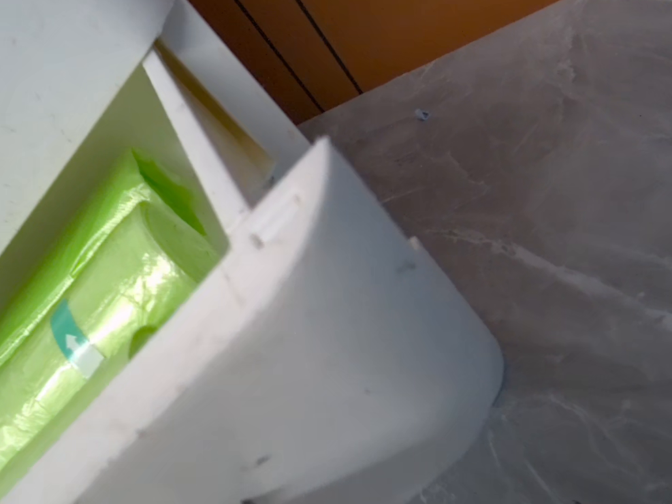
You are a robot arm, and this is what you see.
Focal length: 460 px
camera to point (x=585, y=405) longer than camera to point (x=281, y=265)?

yep

